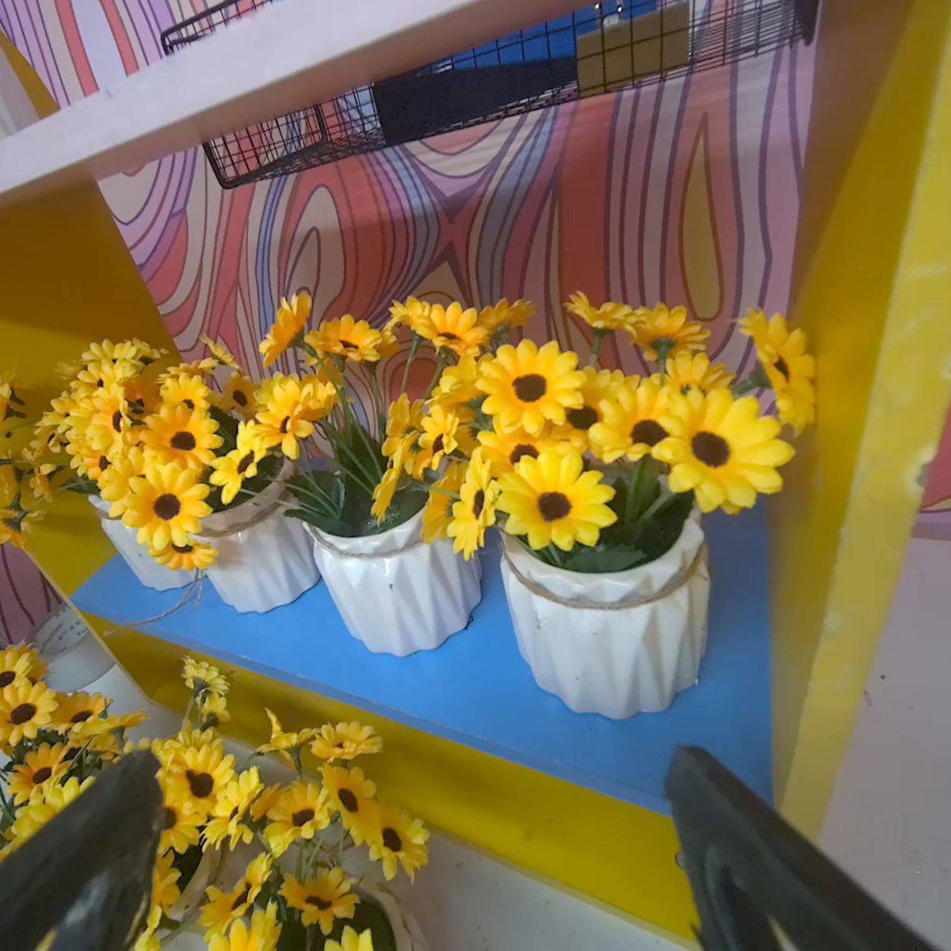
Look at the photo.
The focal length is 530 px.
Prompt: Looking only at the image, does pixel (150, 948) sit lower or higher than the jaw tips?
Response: Pixel (150, 948) is lower in the image.

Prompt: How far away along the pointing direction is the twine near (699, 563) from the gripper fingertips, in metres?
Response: I'd say 0.120 metres.

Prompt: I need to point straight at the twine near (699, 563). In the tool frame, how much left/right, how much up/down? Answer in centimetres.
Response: Move 11.5 centimetres right and 4.1 centimetres down.

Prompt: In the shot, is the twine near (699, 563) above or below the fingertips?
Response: In the shot, the twine near (699, 563) is above the fingertips.

